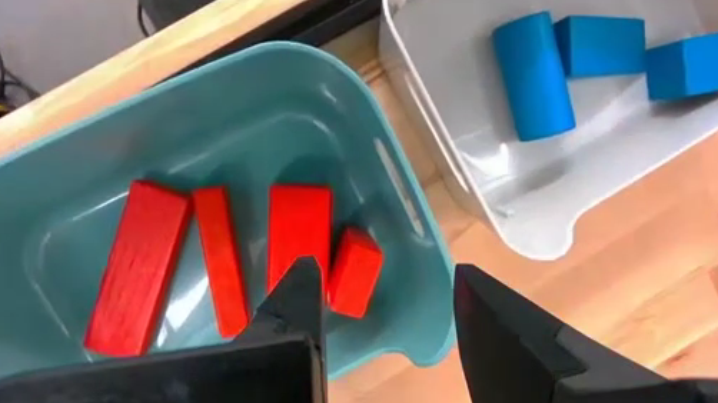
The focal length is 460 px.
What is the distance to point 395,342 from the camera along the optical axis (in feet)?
0.70

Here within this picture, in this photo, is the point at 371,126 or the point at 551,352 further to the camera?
the point at 371,126

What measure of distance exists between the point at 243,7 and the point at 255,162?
0.260 ft

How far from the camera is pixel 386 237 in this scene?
0.833 ft

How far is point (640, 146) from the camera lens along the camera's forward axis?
23.7 centimetres

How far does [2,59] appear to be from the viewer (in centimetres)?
101.9

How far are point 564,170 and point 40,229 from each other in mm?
279

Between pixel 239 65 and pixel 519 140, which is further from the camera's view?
pixel 519 140

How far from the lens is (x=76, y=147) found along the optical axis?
7.33 inches

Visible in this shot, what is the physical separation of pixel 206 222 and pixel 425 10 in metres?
0.16

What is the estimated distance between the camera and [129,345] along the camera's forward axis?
0.24m

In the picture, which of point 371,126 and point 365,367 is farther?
point 365,367

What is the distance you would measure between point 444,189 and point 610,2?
14.2 centimetres

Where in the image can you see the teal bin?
(396, 217)

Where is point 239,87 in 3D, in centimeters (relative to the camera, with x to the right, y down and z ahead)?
(-5.1, -4.8, 20.1)

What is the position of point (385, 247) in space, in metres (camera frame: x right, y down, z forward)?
(0.015, 0.026, 0.256)

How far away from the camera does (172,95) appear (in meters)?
0.18

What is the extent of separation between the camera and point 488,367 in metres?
0.08

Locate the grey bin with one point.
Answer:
(475, 182)
